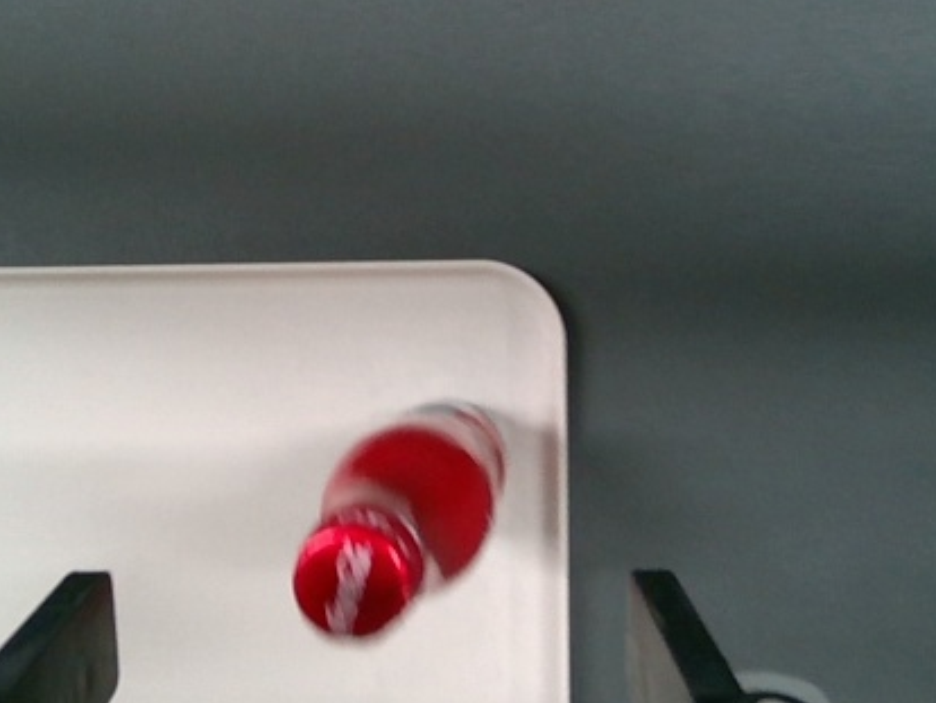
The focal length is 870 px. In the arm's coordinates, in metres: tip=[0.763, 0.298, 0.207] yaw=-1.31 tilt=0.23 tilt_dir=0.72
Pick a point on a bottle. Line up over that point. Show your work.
Bottle: pixel (401, 521)
Spot straight below the gripper: (393, 541)
Gap right in the image ≈ 0.001 m
Gap up in the image ≈ 0.003 m
Image right, in the arm's axes = (cos(yaw), sin(yaw)) = (cos(-1.31), sin(-1.31)) = (0.258, -0.966)
Image up, in the arm's axes = (-sin(yaw), cos(yaw)) = (0.966, 0.258)
Move = gap right * image right + gap up * image up = 0.001 * (0.258, -0.966) + 0.003 * (0.966, 0.258) = (0.003, 0.000) m
Target = tip + move = (0.763, 0.298) + (0.003, 0.000) = (0.766, 0.298) m
Distance to move = sqrt(0.003^2 + 0.000^2) = 0.003 m
Lined up before the move (within 0.02 m)? 0.003 < 0.02, so yes
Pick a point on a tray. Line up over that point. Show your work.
Tray: pixel (26, 421)
Spot straight below the gripper: (393, 541)
Gap right in the image ≈ -0.192 m
Gap up in the image ≈ 0.015 m
Image right, in the arm's axes = (cos(yaw), sin(yaw)) = (cos(-1.31), sin(-1.31)) = (0.258, -0.966)
Image up, in the arm's axes = (-sin(yaw), cos(yaw)) = (0.966, 0.258)
Move = gap right * image right + gap up * image up = -0.192 * (0.258, -0.966) + 0.015 * (0.966, 0.258) = (-0.035, 0.189) m
Target = tip + move = (0.763, 0.298) + (-0.035, 0.189) = (0.728, 0.487) m
Distance to move = sqrt((-0.035)^2 + 0.189^2) = 0.192 m
Lined up before the move (within 0.02 m)? 0.192 >= 0.02, so no
